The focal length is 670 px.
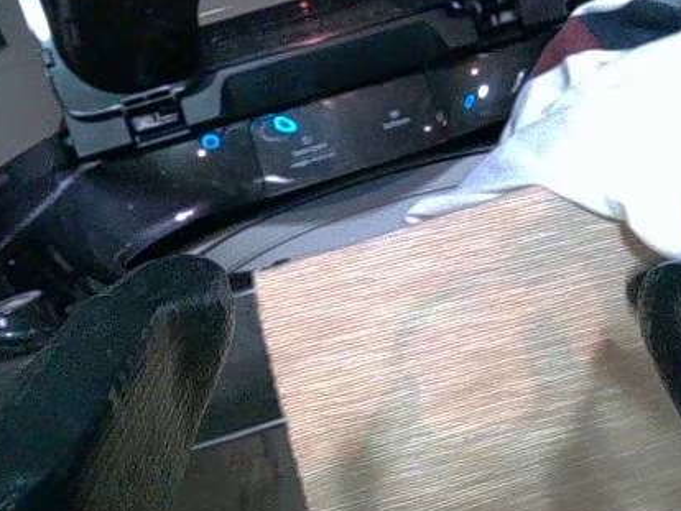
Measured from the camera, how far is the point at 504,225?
0.237m

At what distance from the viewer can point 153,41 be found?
57.9 centimetres

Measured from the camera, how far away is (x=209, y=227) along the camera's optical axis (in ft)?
2.113

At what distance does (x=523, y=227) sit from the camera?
0.237 m

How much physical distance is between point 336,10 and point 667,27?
0.406 metres

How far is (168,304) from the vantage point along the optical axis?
0.082 m

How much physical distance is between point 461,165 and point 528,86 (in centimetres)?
40.8

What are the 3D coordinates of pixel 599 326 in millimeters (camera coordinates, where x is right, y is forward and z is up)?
(98, 247, -27)

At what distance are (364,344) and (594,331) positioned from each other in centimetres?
8.7

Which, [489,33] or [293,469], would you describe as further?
[489,33]

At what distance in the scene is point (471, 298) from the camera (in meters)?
0.242

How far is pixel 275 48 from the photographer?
0.610 m

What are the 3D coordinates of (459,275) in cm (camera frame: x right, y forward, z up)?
(4.3, 24.1, -0.7)

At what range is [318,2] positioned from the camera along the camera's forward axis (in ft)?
2.011

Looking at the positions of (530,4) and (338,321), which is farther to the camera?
(530,4)

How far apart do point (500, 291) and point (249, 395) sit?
0.100 meters

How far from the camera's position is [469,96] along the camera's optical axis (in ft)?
2.112

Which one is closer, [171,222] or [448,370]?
[448,370]

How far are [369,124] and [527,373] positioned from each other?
0.432 metres

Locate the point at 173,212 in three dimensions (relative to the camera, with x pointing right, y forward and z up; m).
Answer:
(-0.149, 0.613, 0.038)

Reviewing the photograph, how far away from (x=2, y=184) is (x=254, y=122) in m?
0.230
